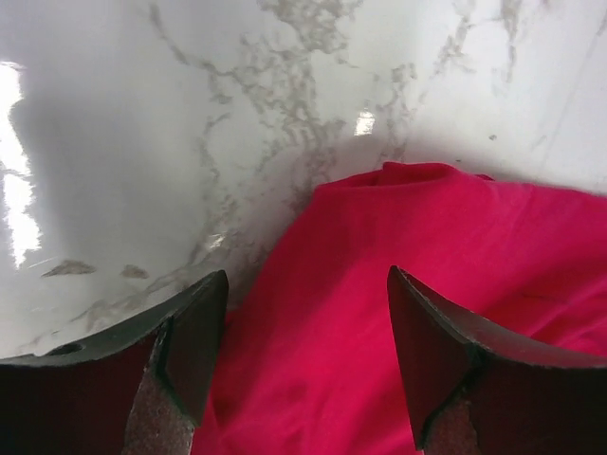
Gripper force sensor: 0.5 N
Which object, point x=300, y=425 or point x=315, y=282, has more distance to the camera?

point x=300, y=425

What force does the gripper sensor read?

0.5 N

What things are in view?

A red cloth, a marbled surface and two black gripper fingers are in view.

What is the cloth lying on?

A pale marbled surface

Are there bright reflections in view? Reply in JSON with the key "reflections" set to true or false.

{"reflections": true}

